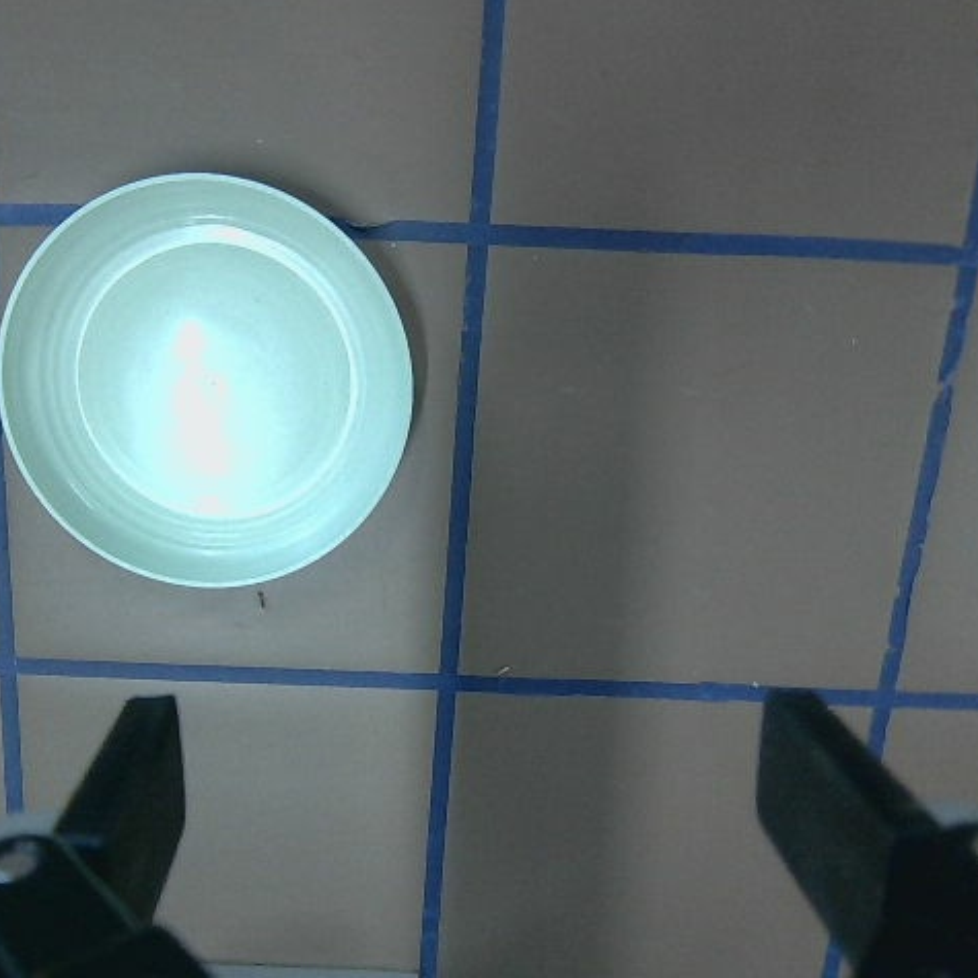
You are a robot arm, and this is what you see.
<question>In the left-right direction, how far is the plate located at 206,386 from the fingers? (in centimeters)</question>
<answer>left by 11.3 centimeters</answer>
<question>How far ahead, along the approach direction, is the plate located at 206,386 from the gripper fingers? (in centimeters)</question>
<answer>32.2 centimeters</answer>
